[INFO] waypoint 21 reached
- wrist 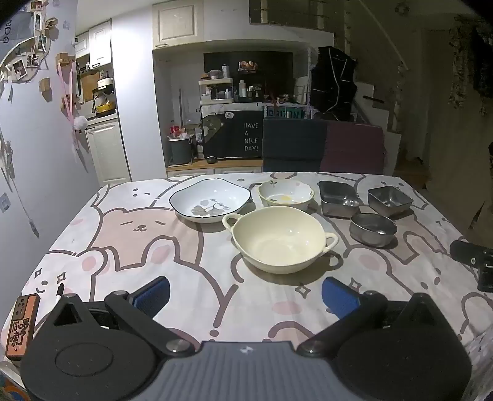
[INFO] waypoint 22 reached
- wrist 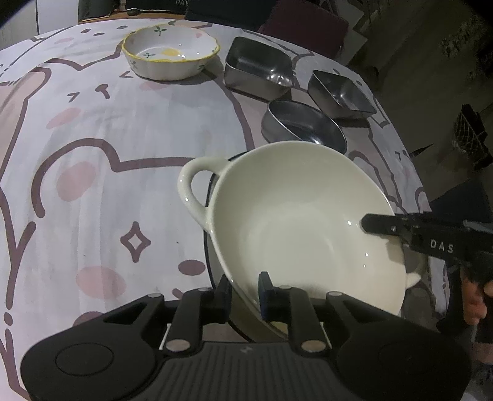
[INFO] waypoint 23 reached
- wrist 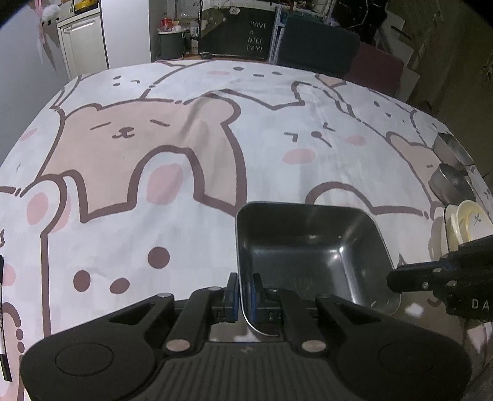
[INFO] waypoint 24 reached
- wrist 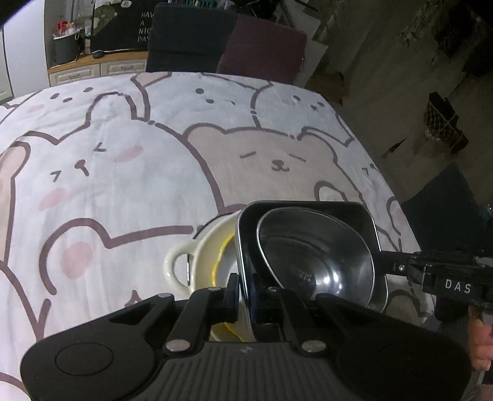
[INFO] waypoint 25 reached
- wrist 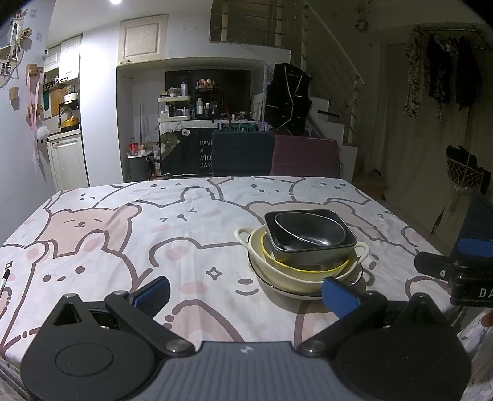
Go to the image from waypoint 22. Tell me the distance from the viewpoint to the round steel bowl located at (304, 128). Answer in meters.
0.30 m
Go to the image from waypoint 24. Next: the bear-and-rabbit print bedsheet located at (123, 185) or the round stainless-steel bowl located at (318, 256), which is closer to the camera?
the round stainless-steel bowl
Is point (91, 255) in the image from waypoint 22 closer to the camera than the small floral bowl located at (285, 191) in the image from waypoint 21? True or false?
true
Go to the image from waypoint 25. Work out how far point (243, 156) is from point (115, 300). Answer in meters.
1.40 m
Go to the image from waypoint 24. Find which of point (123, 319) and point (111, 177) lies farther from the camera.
point (111, 177)
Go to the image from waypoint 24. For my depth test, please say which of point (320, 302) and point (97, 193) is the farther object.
point (97, 193)
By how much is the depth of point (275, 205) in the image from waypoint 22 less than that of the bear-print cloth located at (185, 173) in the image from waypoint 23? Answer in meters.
0.05 m
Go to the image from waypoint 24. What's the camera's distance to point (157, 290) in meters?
0.24 m
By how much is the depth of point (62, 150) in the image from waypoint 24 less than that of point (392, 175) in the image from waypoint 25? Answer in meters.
2.39 m
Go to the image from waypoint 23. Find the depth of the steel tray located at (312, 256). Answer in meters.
0.22 m
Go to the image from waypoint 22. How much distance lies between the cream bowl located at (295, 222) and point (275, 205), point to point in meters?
0.03 m
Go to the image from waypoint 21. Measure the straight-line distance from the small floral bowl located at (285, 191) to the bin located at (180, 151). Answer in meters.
1.87 m
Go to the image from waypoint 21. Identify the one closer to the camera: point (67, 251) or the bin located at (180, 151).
point (67, 251)
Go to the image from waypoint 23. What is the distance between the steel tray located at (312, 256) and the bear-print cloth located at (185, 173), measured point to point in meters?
0.16 m
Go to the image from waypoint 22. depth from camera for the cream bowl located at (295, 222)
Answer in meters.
0.21 m
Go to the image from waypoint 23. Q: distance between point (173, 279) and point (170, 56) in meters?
2.12 m
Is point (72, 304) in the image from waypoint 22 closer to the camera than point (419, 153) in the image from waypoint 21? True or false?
true
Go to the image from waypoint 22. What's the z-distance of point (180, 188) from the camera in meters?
0.14 m
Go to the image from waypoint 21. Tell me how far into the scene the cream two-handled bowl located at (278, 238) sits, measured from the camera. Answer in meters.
0.51 m
